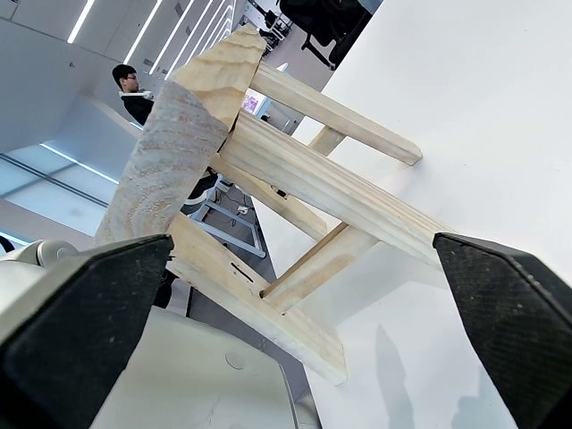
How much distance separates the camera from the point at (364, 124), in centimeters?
About 29.1cm.
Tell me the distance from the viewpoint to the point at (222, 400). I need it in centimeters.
About 21.6cm.
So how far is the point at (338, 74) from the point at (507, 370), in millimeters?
About 806mm.
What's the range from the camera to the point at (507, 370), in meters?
About 0.065m.
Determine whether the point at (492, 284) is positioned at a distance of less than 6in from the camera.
Yes.
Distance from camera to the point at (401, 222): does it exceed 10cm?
Yes.
